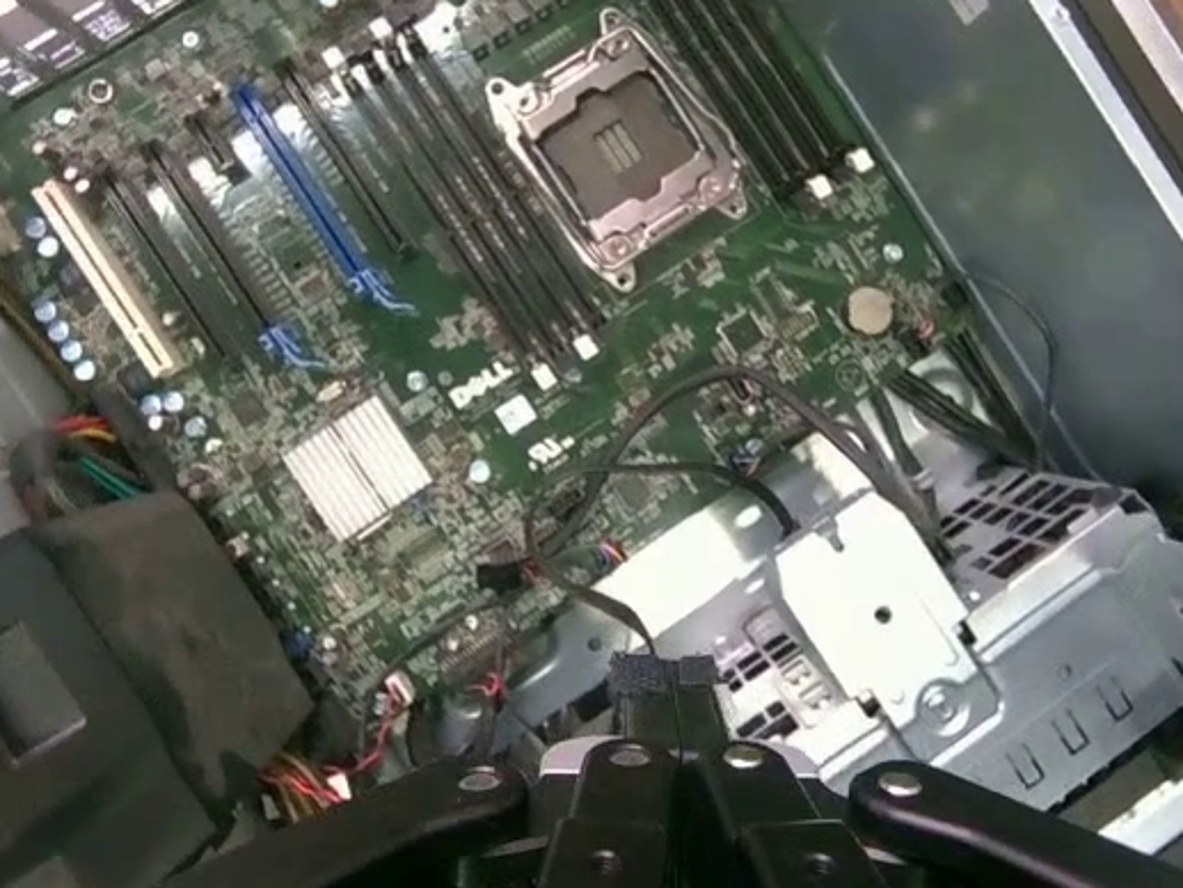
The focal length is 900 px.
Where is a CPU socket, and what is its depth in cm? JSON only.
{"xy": [630, 159], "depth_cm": 37.4}
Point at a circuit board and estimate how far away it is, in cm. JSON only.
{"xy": [509, 355], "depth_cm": 36.8}
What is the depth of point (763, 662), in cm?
36.5
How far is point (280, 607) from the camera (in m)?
0.355
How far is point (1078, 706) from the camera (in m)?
0.299
